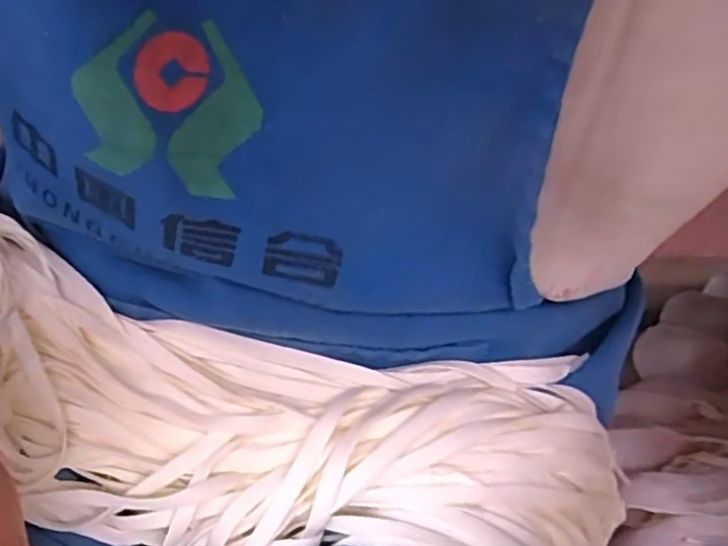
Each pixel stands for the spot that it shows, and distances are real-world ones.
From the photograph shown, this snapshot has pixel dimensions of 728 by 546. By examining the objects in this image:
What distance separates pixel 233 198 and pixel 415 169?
0.216 feet

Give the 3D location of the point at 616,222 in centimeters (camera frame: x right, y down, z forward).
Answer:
(8.5, -1.7, 26.6)

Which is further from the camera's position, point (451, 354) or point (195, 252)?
point (451, 354)

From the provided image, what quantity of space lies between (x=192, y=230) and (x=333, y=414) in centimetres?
10.2

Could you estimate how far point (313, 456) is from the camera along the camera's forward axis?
284mm

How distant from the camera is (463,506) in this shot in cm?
29.6

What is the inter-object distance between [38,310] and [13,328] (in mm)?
17

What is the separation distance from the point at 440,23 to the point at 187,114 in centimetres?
8.5

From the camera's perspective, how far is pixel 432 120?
227mm

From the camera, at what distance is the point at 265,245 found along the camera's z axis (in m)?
0.26

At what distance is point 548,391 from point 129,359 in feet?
0.64

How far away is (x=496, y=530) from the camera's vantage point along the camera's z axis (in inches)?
11.61

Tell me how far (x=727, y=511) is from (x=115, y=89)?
578 millimetres

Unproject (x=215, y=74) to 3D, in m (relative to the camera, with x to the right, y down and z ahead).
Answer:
(-0.050, -0.066, 0.225)

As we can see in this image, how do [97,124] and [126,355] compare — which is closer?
[97,124]

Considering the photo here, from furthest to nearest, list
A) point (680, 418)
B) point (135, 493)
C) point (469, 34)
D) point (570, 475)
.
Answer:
1. point (680, 418)
2. point (570, 475)
3. point (135, 493)
4. point (469, 34)

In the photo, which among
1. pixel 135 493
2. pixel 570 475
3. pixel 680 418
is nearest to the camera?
pixel 135 493

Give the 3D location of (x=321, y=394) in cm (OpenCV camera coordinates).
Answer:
(-2.1, 5.6, 31.2)

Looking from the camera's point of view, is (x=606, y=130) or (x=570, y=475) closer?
(x=606, y=130)

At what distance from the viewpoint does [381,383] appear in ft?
1.04

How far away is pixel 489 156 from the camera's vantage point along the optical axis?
233mm

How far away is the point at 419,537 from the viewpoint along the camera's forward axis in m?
0.29

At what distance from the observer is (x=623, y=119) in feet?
0.79
